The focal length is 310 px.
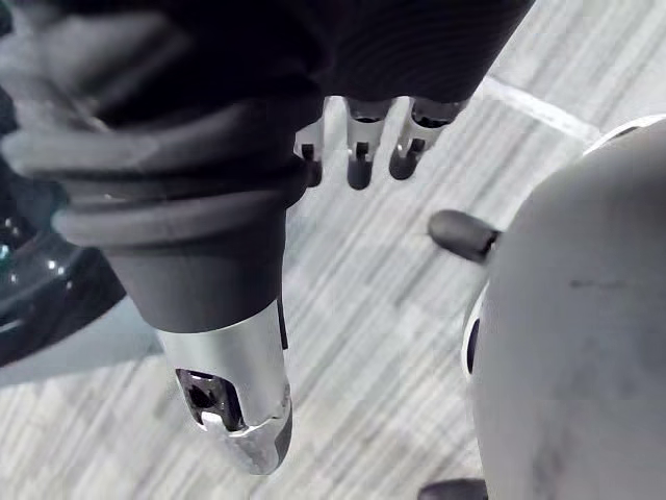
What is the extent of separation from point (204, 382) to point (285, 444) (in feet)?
0.161

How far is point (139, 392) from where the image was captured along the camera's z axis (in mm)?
749

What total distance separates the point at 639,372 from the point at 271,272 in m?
0.185

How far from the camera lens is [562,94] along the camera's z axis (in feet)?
1.650

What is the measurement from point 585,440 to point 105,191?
22.4 centimetres

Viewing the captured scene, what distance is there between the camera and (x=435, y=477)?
53.4 centimetres

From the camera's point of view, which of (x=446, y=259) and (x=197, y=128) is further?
(x=446, y=259)

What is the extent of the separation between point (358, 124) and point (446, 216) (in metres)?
0.457

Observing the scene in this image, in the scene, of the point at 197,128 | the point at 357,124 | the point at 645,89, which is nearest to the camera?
the point at 197,128

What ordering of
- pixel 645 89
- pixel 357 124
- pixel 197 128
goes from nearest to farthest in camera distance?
pixel 197 128, pixel 357 124, pixel 645 89

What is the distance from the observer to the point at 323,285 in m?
0.618

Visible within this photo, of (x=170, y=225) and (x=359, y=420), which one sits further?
(x=359, y=420)

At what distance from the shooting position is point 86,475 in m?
0.777

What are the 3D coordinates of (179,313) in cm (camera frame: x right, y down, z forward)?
(-2.9, 1.0, 6.1)

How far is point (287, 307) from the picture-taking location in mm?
643

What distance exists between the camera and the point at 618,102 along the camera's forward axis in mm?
477

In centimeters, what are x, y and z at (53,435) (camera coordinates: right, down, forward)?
(-73.9, 47.3, 83.0)

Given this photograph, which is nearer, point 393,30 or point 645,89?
point 393,30

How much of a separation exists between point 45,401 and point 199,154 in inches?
46.94

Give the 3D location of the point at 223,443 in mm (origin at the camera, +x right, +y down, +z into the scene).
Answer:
(-30, 54, 92)

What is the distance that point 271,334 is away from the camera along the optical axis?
73 millimetres

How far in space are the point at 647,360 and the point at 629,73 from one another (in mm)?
573

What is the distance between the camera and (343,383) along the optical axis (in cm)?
59.5
